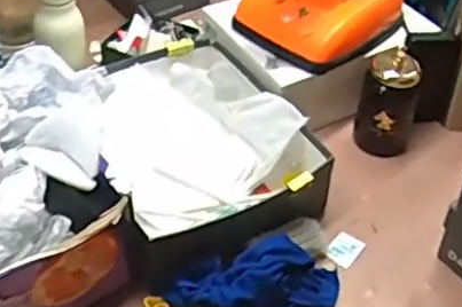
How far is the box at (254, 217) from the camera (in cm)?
91.7
